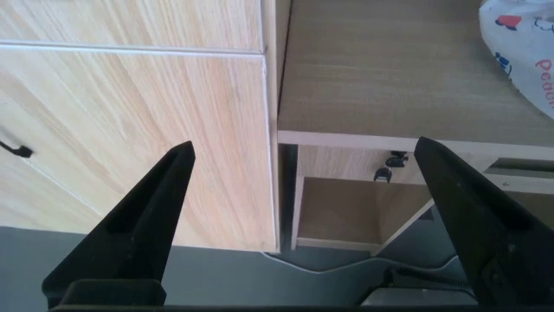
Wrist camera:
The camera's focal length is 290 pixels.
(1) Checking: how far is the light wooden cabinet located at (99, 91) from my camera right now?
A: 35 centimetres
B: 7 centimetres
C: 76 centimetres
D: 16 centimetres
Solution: A
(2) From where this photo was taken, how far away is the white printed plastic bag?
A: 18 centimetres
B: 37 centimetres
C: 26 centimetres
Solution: B
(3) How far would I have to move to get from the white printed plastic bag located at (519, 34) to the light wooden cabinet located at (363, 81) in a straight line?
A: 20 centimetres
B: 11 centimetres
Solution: A
